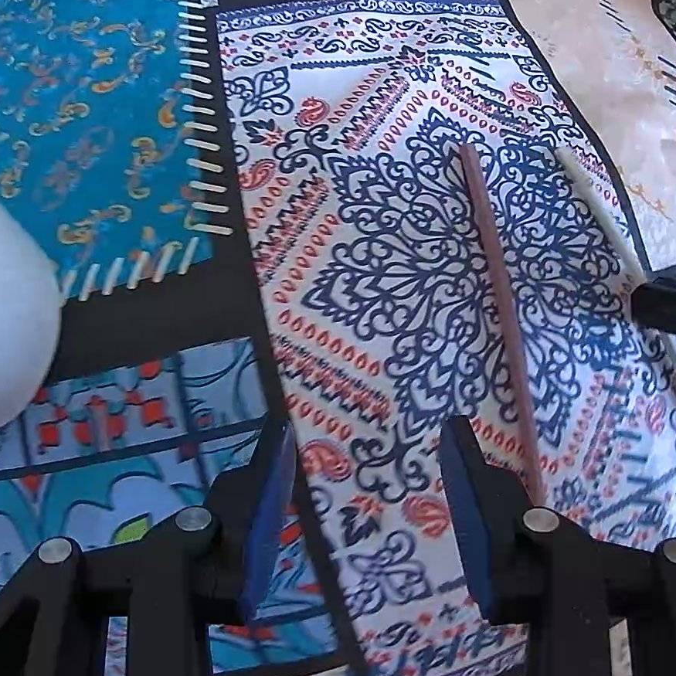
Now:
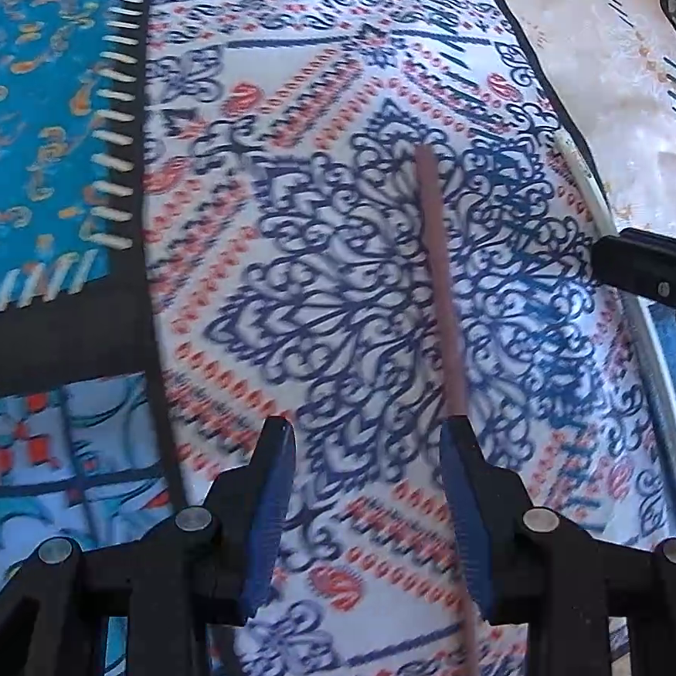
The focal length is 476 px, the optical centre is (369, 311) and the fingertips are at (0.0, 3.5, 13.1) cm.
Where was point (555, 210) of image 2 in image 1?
[578, 192]
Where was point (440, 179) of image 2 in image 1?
[483, 171]
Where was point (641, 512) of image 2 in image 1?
out of view
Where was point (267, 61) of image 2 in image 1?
[328, 79]
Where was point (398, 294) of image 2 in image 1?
[459, 263]
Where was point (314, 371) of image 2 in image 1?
[397, 328]
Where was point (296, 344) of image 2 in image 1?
[380, 307]
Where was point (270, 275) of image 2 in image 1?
[353, 252]
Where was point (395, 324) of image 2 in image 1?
[459, 287]
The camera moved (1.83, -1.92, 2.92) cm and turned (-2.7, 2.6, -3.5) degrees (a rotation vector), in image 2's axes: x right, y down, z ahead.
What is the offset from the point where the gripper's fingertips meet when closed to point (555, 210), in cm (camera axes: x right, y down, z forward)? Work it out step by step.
In image 1: (578, 192)
Lens distortion: too large to triangulate
Depth ≈ 16.7 cm
Right of the camera ≈ 7.0 cm
Down from the camera ≈ -3.8 cm
From the fingertips = (right, down, depth) - fingertips = (7.0, -3.8, 16.7) - (0.0, 3.5, 13.1) = (7.0, -7.3, 3.6) cm
If I closed now, would that point be between the fingertips? no
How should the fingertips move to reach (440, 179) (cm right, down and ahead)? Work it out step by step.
In image 1: (483, 171)
Lens distortion: too large to triangulate
Depth ≈ 16.1 cm
Right of the camera ≈ 2.5 cm
Down from the camera ≈ -4.6 cm
From the fingertips = (right, down, depth) - fingertips = (2.5, -4.6, 16.1) - (0.0, 3.5, 13.1) = (2.5, -8.1, 3.0) cm
If I closed now, would that point be between the fingertips? no
